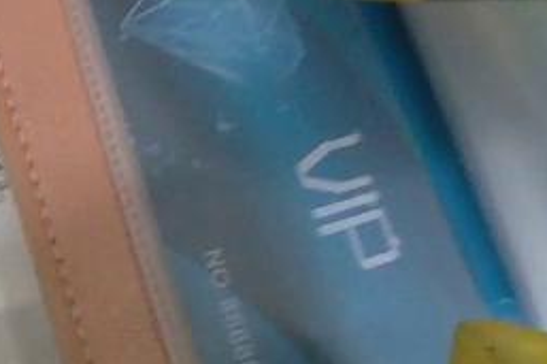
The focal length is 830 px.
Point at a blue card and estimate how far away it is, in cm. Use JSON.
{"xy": [316, 220], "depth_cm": 13.1}
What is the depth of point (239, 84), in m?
0.136
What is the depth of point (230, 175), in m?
0.131
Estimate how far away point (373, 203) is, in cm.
13.3
